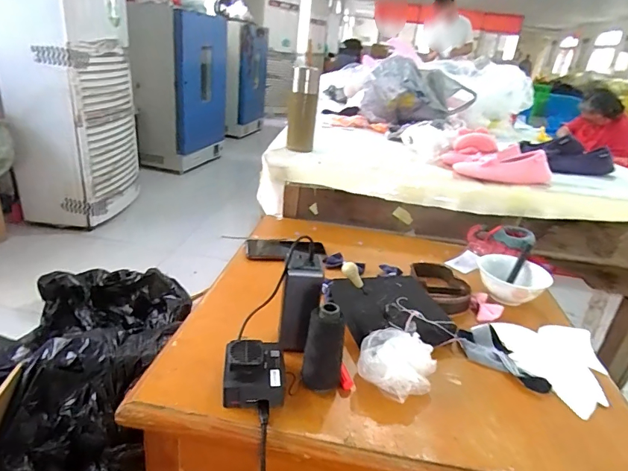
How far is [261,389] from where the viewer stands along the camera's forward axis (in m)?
0.474

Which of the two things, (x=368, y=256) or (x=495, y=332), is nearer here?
(x=495, y=332)

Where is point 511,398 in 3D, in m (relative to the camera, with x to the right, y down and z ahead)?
(0.255, 0.211, 0.541)

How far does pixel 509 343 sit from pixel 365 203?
48.5 centimetres

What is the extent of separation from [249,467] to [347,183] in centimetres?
67.0

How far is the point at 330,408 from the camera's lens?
0.494 m

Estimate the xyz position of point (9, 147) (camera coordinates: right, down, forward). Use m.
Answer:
(-1.266, -0.367, 1.736)

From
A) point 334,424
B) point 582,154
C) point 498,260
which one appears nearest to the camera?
point 334,424

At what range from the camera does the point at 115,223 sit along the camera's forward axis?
2.191m

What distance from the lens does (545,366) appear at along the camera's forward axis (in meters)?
0.604

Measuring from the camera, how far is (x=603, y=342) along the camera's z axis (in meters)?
1.141

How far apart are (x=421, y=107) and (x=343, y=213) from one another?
614 mm

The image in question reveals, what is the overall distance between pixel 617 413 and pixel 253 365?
1.540 ft

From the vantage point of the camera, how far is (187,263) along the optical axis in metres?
1.794

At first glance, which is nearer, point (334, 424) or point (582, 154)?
point (334, 424)

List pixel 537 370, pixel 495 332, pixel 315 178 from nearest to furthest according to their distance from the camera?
pixel 537 370 < pixel 495 332 < pixel 315 178

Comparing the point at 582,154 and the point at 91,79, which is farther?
the point at 91,79

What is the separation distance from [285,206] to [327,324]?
22.84 inches

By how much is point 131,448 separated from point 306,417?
578 millimetres

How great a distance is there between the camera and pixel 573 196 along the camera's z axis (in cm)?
96.0

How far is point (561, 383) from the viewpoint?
0.575m

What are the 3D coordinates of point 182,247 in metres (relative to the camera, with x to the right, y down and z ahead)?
(-0.568, 0.053, 1.803)

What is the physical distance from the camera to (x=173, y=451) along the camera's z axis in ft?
1.675
